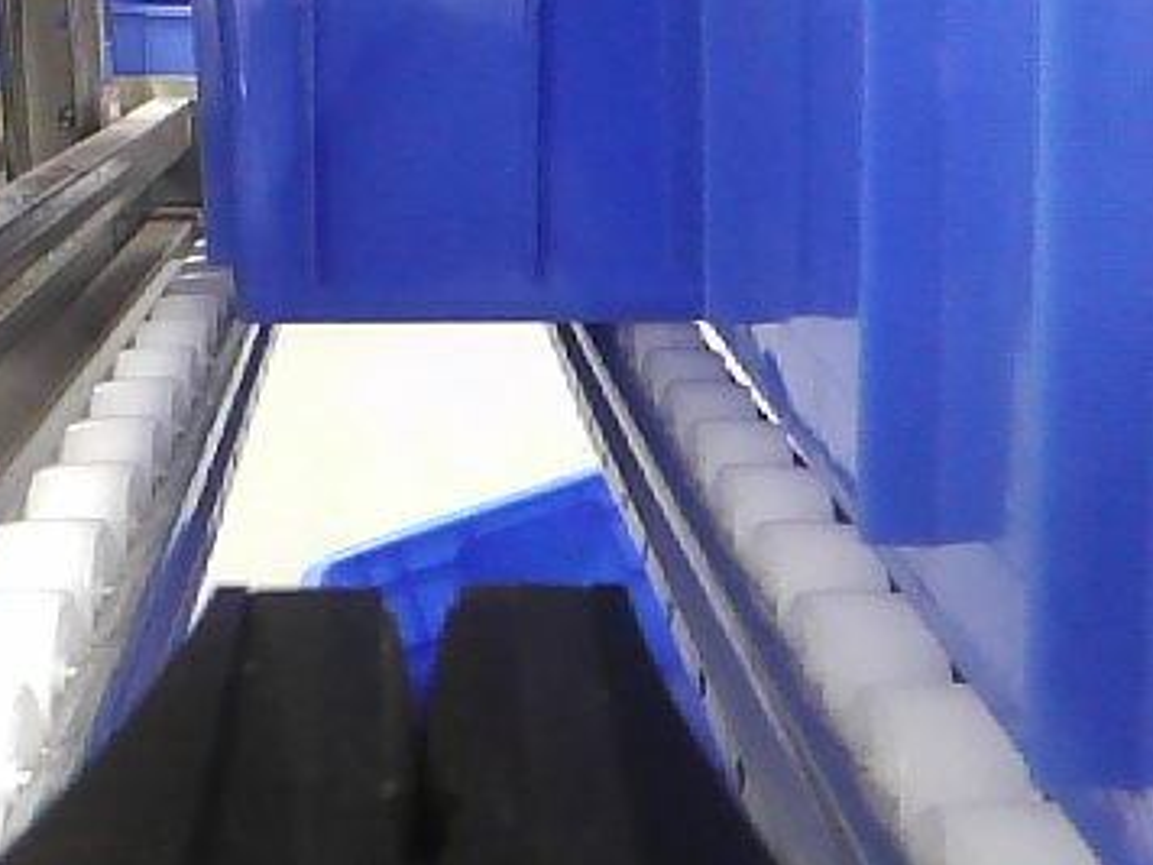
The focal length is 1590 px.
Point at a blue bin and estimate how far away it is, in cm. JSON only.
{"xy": [451, 131], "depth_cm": 51.7}
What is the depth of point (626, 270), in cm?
52.6
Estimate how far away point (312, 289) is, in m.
0.54
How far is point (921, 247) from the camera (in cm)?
24.7
